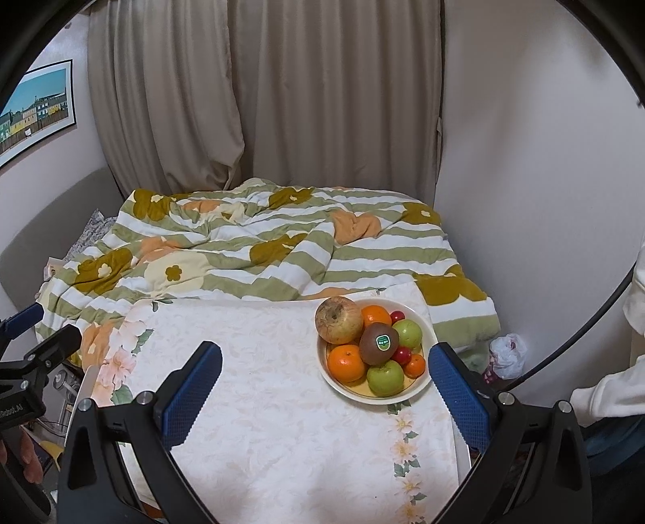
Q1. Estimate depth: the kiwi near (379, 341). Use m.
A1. In this image, the depth of the kiwi near (379, 341) is roughly 0.316 meters.

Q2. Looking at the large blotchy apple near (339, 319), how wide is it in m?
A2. To fit around the large blotchy apple near (339, 319), the fingers should spread 0.070 meters.

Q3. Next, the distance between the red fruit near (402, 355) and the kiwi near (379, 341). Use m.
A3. The red fruit near (402, 355) and the kiwi near (379, 341) sit about 0.050 meters from each other.

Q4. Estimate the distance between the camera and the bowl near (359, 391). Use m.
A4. The bowl near (359, 391) has a depth from the camera of 0.334 meters.

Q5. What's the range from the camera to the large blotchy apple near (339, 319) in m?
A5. The large blotchy apple near (339, 319) has a depth from the camera of 0.345 meters.

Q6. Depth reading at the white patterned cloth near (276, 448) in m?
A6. The z-distance from the camera to the white patterned cloth near (276, 448) is 0.275 meters.

